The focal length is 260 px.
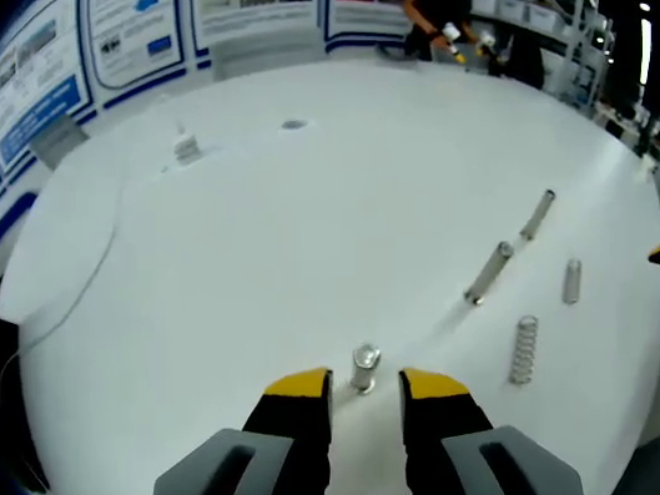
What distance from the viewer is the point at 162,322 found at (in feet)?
0.569

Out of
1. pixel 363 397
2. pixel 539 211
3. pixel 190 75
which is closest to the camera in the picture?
pixel 363 397

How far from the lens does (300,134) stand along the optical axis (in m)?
0.363

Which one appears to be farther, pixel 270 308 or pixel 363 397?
pixel 270 308

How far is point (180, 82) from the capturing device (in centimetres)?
141.8

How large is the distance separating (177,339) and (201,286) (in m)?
0.049

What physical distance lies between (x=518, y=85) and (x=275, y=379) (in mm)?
1568

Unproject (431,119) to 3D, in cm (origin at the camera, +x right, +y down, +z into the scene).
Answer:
(17.7, -23.4, 41.3)

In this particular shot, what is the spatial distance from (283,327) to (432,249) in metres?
0.135

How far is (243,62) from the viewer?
72.6cm

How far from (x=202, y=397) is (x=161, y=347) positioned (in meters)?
0.053

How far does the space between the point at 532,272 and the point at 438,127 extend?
302mm

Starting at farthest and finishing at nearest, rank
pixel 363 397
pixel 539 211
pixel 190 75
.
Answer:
pixel 190 75, pixel 539 211, pixel 363 397

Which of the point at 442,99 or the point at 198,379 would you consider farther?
the point at 442,99

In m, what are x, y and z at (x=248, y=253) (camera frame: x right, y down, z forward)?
(-0.068, 0.005, 0.216)

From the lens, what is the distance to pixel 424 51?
103.6cm

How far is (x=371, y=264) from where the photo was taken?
0.205 metres

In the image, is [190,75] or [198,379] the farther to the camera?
[190,75]

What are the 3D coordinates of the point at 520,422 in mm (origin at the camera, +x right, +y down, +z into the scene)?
(121, 117, 111)

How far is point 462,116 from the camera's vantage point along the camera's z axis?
17.23 inches

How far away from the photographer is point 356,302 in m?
0.183

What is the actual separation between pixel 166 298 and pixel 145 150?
36.8 centimetres

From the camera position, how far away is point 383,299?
0.604 feet
